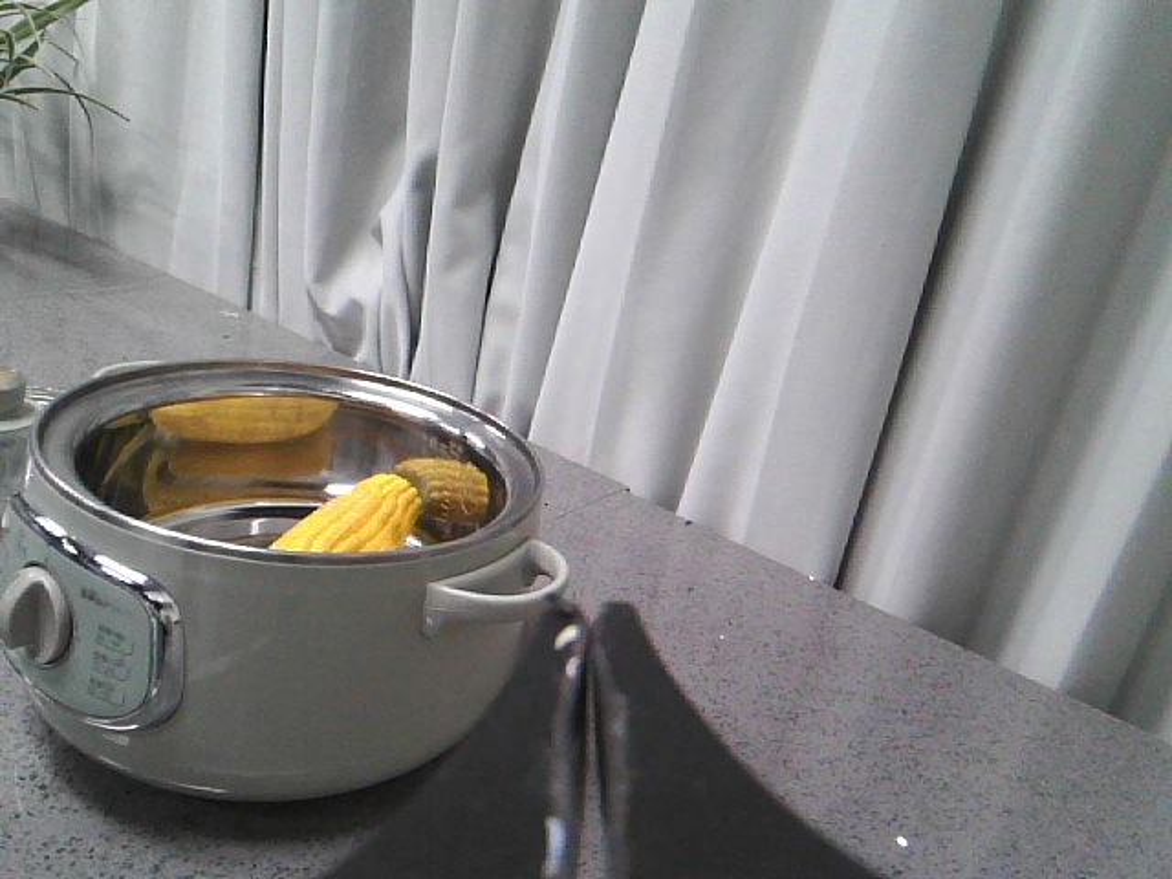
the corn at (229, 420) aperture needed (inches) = 1
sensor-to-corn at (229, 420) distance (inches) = 21
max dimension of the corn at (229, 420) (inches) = 4
